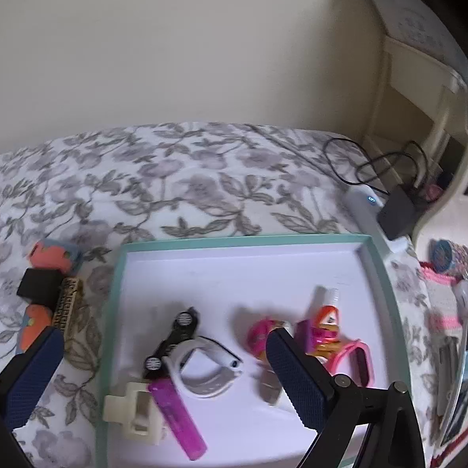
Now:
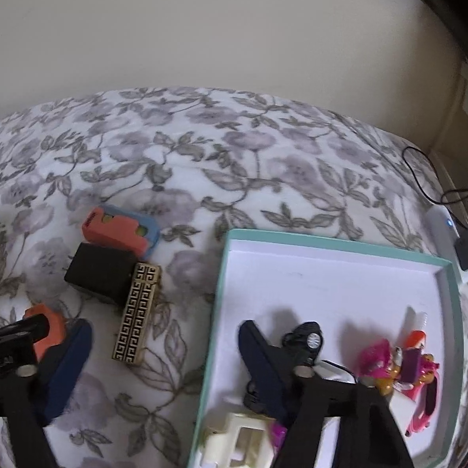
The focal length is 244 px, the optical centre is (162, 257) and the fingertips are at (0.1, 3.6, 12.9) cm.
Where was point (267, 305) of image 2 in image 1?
[161, 299]
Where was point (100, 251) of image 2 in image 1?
[38, 272]
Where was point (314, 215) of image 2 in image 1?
[210, 222]
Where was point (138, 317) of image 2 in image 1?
[63, 315]
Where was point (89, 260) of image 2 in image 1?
[31, 280]
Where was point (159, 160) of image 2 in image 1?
[87, 198]
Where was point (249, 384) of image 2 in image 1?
[146, 359]
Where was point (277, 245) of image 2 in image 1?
[168, 252]
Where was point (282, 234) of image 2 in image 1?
[169, 242]
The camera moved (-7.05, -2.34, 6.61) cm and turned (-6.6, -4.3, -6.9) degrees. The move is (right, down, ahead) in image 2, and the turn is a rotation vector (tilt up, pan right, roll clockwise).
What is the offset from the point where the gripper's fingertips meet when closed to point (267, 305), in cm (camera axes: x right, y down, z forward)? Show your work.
In image 1: (161, 299)
Lens distortion: too large to triangulate
Estimated depth ≈ 17.9 cm
Right of the camera ≈ 8.3 cm
Down from the camera ≈ 3.8 cm
From the fingertips = (right, down, depth) - fingertips = (8.3, 3.8, 17.9) - (0.1, 3.6, 12.9) = (8.2, 0.2, 5.0) cm
Between the fingers? no
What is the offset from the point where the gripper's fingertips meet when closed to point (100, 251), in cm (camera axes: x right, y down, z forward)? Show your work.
In image 1: (38, 272)
Lens distortion: too large to triangulate
Estimated depth ≈ 19.6 cm
Right of the camera = (x - centre x) * depth / focal length = (100 - 162) * 19.6 / 244 = -5.0 cm
Down from the camera = (y - centre y) * depth / focal length = (251 - 257) * 19.6 / 244 = -0.5 cm
From the fingertips = (right, down, depth) - fingertips = (-5.0, -0.5, 19.6) - (0.1, 3.6, 12.9) = (-5.1, -4.1, 6.7) cm
Between the fingers? no
